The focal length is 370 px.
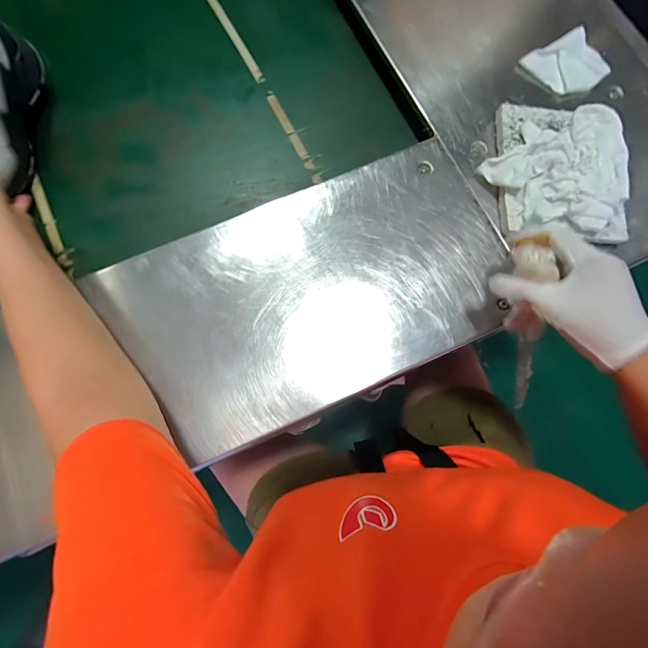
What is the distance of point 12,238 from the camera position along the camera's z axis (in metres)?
0.336

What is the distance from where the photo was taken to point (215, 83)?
49.3cm

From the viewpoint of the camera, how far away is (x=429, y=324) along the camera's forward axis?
1.286 feet

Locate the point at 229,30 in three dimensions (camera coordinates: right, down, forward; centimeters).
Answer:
(-13.3, -41.3, 52.4)

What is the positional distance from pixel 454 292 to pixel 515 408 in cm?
89.4

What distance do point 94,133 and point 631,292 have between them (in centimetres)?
59.7

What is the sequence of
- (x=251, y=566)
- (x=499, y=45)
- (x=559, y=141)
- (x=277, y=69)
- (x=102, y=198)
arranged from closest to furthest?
(x=251, y=566) → (x=559, y=141) → (x=102, y=198) → (x=499, y=45) → (x=277, y=69)

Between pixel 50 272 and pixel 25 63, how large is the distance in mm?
300

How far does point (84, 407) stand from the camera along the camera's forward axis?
0.905ft

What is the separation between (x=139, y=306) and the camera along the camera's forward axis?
0.396m

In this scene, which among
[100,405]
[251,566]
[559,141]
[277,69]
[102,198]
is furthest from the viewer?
[277,69]

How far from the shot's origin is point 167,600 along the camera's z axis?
158 mm

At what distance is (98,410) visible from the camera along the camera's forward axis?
10.91 inches

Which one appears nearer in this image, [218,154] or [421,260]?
[421,260]

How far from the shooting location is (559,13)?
1.827ft

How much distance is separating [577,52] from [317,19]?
585mm

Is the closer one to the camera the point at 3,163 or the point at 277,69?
the point at 3,163

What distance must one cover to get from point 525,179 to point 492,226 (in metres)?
0.056

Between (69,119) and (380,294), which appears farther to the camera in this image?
(69,119)

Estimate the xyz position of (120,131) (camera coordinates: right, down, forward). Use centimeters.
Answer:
(-25.5, -24.1, 46.8)

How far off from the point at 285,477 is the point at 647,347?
1.427 feet

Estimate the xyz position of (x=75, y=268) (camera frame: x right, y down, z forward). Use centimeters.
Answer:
(-28.8, -6.5, 43.2)

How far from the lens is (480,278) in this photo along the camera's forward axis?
0.405m
